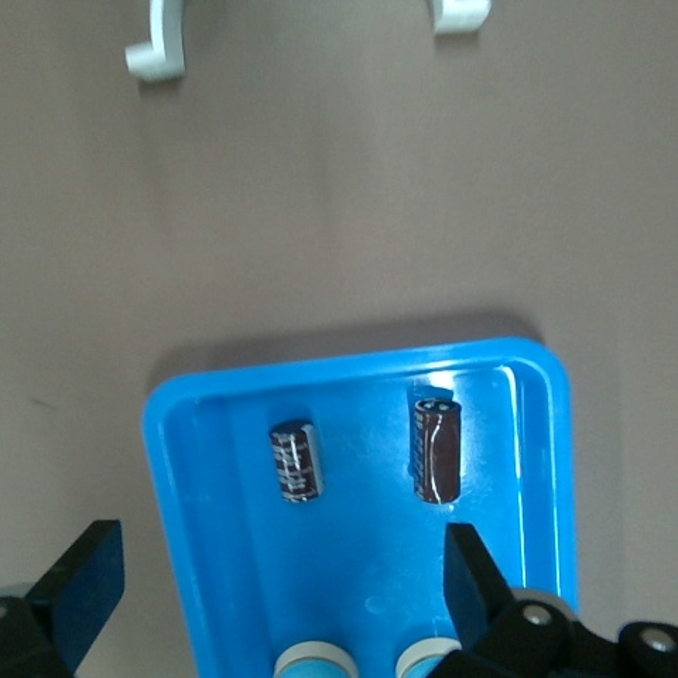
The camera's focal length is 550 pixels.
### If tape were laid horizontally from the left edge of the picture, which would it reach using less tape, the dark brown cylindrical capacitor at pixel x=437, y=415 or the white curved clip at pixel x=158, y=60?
the white curved clip

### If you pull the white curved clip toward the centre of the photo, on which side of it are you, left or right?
right

